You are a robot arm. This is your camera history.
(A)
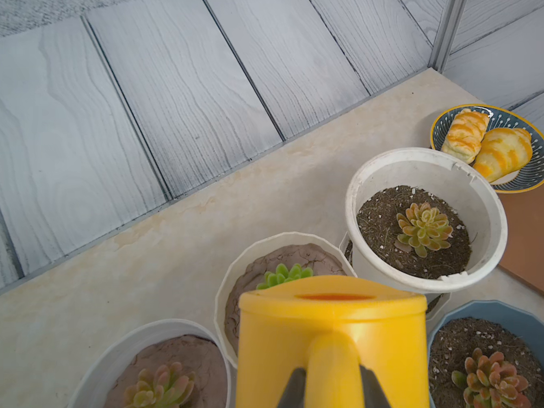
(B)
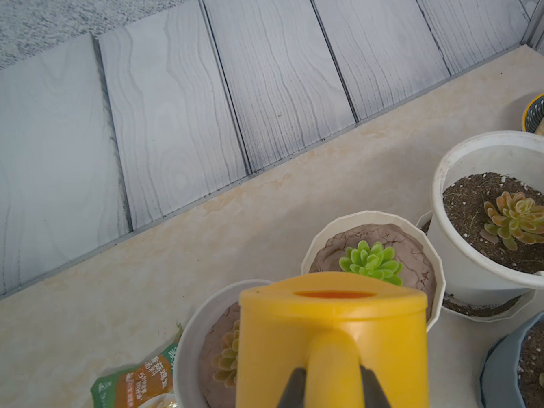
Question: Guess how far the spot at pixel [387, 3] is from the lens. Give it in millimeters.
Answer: about 411 millimeters

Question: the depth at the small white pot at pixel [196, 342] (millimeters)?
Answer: about 282 millimeters

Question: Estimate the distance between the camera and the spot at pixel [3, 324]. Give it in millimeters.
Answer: about 499 millimeters

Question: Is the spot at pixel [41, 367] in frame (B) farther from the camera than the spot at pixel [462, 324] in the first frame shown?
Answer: yes

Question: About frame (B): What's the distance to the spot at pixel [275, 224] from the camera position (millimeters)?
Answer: about 451 millimeters

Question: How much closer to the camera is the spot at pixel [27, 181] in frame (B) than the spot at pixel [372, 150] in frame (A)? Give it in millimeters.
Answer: 73 millimeters

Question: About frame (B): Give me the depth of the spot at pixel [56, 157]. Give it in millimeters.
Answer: about 423 millimeters

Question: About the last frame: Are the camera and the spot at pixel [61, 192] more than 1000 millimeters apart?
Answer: no

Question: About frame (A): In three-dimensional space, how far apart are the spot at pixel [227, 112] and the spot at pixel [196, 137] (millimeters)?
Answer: about 63 millimeters

